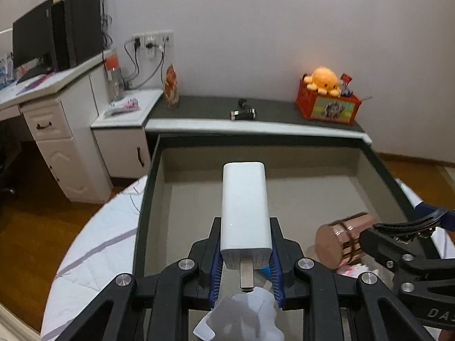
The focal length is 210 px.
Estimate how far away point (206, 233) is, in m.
0.204
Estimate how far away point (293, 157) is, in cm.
26.8
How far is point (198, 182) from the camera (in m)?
0.253
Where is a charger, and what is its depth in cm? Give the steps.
Location: (245, 208)
Opposite edges: (221, 228), (270, 225)
Size in pixels = √((270 - 221)² + (228 - 225)²) = 49 px
True size ≈ 2.2 cm
Distance from the camera = focal length × true size / size in pixels = 210 × 2.2 / 49 = 9.4 cm
